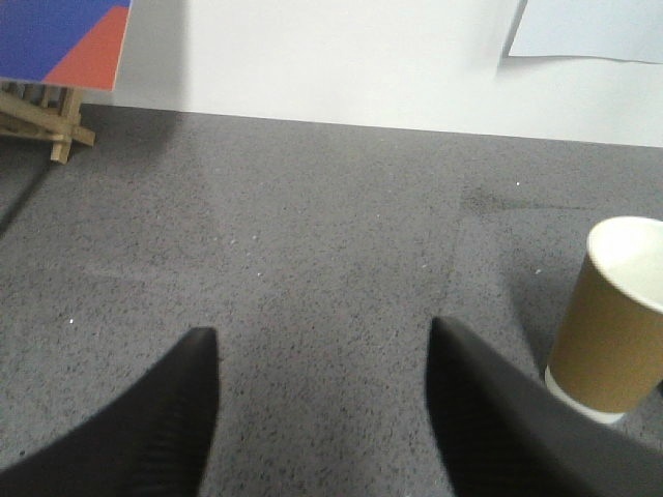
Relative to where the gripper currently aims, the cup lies 183 millimeters right and 133 millimeters down.
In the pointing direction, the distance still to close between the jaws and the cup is 167 millimeters.
